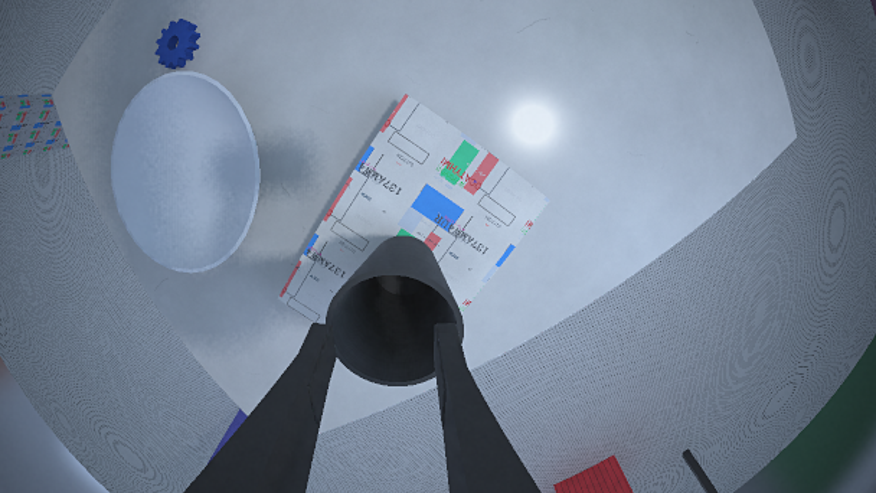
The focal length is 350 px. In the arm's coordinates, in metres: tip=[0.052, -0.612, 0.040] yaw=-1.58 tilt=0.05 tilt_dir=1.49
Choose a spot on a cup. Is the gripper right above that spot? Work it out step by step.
Cup: at (392, 313)
Where the gripper would land: (399, 258)
Error right in the image ≈ -0.004 m
Error up in the image ≈ -0.030 m
Image right, in the arm's axes = (cos(yaw), sin(yaw)) = (cos(-1.58), sin(-1.58)) = (-0.009, -1.000)
Image up, in the arm's axes = (-sin(yaw), cos(yaw)) = (1.000, -0.009)
Move = error right × image right + error up × image up = -0.004 × (-0.009, -1.000) + (-0.030) × (1.000, -0.009) = (-0.030, 0.004) m
Target = tip + move = (0.052, -0.612) + (-0.030, 0.004) = (0.022, -0.608) m
Distance to move = √((-0.030)² + 0.004²) = 0.030 m
Lined up (within 0.02 m)? 0.030 ≥ 0.02, so no
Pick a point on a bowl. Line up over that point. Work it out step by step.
Bowl: at (185, 172)
Where the gripper would land: (399, 258)
Error right in the image ≈ -0.184 m
Error up in the image ≈ 0.063 m
Image right, in the arm's axes = (cos(yaw), sin(yaw)) = (cos(-1.58), sin(-1.58)) = (-0.009, -1.000)
Image up, in the arm's axes = (-sin(yaw), cos(yaw)) = (1.000, -0.009)
Move = error right × image right + error up × image up = -0.184 × (-0.009, -1.000) + 0.063 × (1.000, -0.009) = (0.065, 0.183) m
Target = tip + move = (0.052, -0.612) + (0.065, 0.183) = (0.117, -0.429) m
Distance to move = √(0.065² + 0.183²) = 0.194 m
Lined up to begin with (within 0.02 m)? 0.194 ≥ 0.02, so no
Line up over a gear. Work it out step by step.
Gear: at (170, 41)
Where the gripper would land: (399, 258)
Error right in the image ≈ -0.195 m
Error up in the image ≈ 0.178 m
Image right, in the arm's axes = (cos(yaw), sin(yaw)) = (cos(-1.58), sin(-1.58)) = (-0.009, -1.000)
Image up, in the arm's axes = (-sin(yaw), cos(yaw)) = (1.000, -0.009)
Move = error right × image right + error up × image up = -0.195 × (-0.009, -1.000) + 0.178 × (1.000, -0.009) = (0.180, 0.193) m
Target = tip + move = (0.052, -0.612) + (0.180, 0.193) = (0.232, -0.419) m
Distance to move = √(0.180² + 0.193²) = 0.264 m
Lined up to begin with (within 0.02 m)? 0.264 ≥ 0.02, so no
